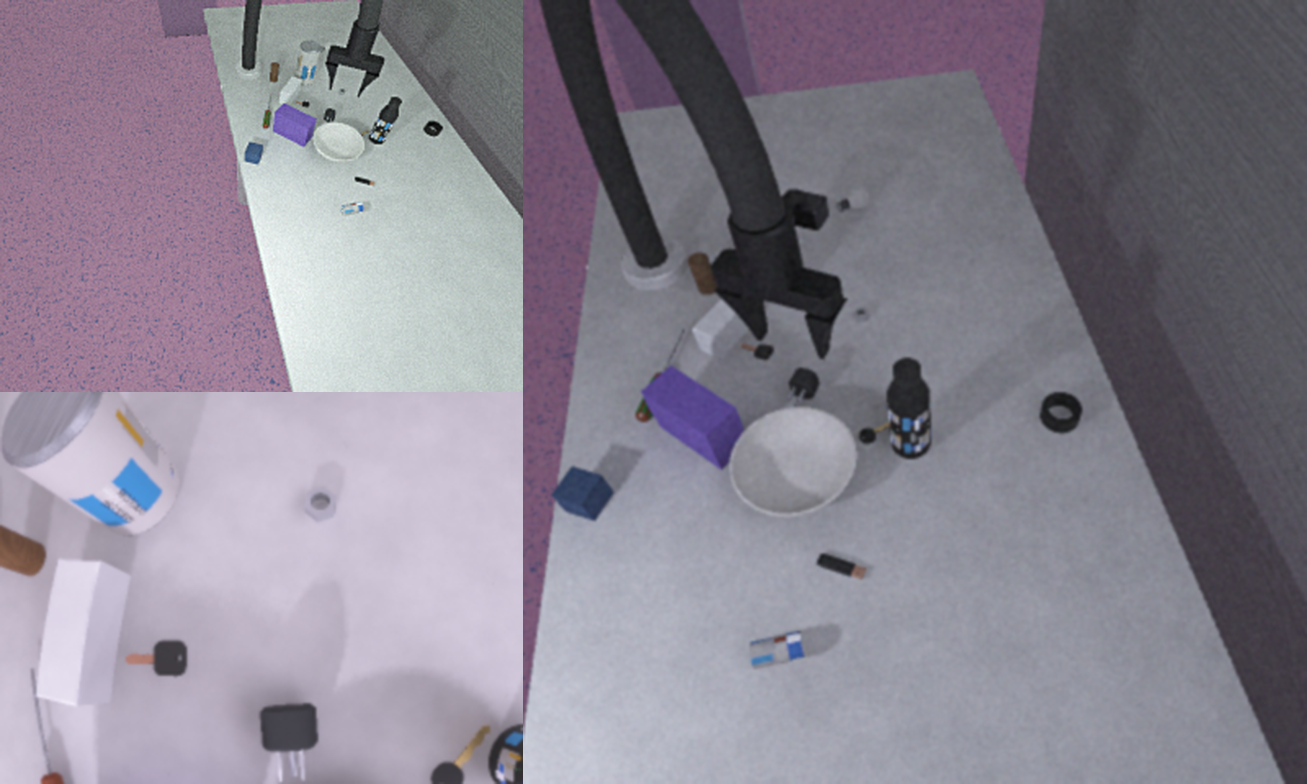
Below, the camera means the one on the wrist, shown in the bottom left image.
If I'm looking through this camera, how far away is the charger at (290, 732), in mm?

213

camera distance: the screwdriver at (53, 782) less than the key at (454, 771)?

nope

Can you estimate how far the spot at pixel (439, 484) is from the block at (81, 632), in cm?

24.9

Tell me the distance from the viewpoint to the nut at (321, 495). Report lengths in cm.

27.0

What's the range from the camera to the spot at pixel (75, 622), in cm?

24.3

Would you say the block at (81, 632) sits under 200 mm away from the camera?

nope

